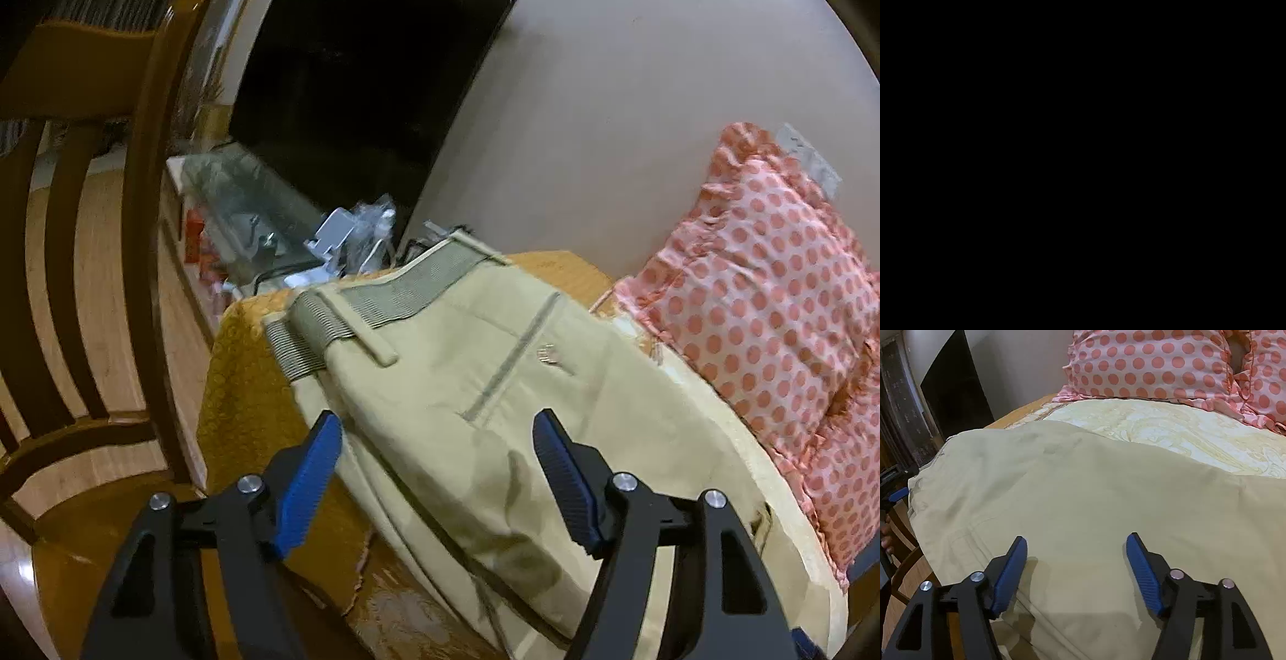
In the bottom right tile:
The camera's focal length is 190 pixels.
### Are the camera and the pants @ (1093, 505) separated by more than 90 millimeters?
yes

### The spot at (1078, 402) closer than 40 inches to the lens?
yes

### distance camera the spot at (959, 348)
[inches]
about 19.9 inches

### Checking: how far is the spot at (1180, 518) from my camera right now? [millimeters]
about 127 millimeters

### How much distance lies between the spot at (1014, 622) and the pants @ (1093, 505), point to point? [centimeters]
about 10.5 centimeters

